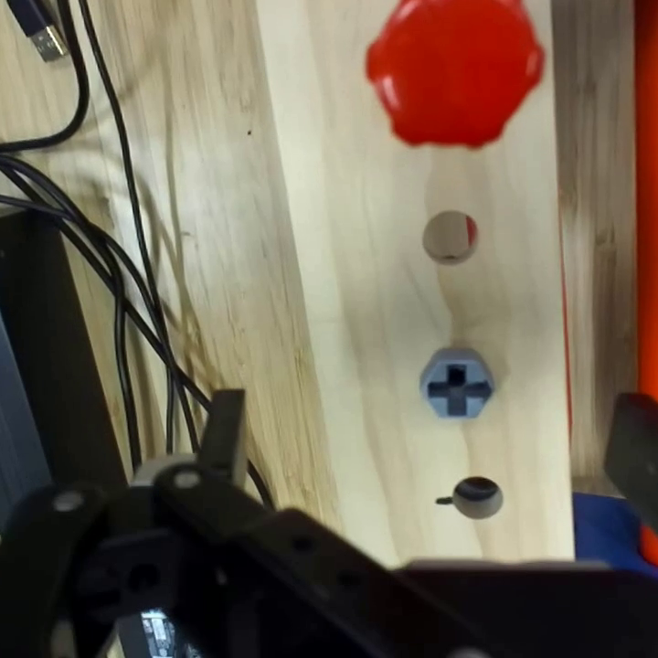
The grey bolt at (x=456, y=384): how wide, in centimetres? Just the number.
1.9

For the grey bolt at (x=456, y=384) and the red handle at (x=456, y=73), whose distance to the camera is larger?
grey bolt

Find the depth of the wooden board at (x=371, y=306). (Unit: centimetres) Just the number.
18.6

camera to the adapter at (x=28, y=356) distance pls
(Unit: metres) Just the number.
0.298

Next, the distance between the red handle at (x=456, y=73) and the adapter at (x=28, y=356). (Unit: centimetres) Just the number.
25.6

